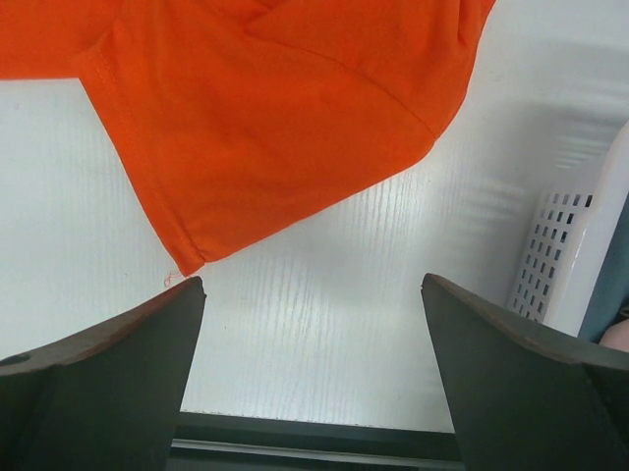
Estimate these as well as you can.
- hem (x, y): <146, 184>
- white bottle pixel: no white bottle in view
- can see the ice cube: 0
